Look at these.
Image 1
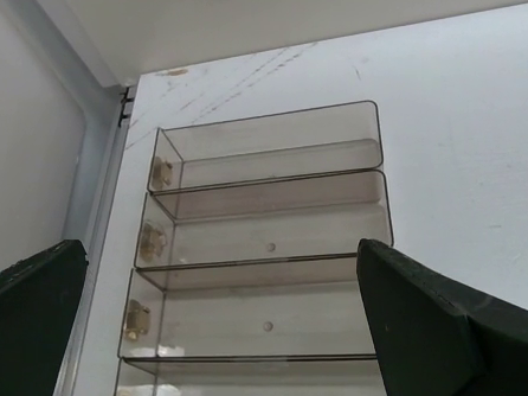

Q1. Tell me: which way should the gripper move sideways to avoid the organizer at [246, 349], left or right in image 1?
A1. Left

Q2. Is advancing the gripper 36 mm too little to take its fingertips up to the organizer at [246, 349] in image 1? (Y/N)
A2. Y

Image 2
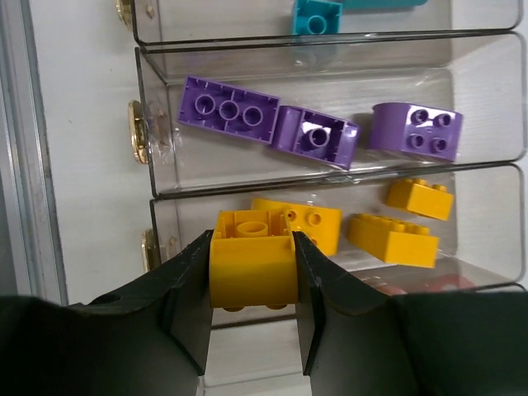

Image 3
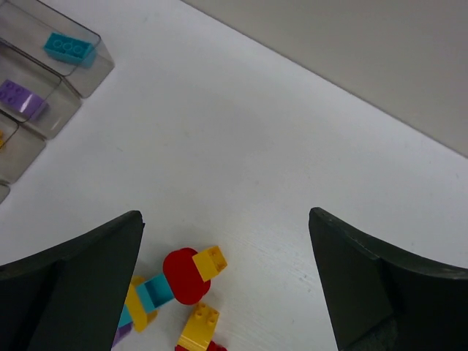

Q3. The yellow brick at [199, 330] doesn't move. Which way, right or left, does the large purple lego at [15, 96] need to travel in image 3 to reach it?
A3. Right

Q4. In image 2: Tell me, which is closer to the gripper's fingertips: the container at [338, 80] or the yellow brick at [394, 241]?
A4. The yellow brick

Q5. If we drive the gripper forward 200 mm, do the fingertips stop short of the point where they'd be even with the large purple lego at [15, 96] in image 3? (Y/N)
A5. Y

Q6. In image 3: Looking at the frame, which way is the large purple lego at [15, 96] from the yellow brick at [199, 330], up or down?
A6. Up

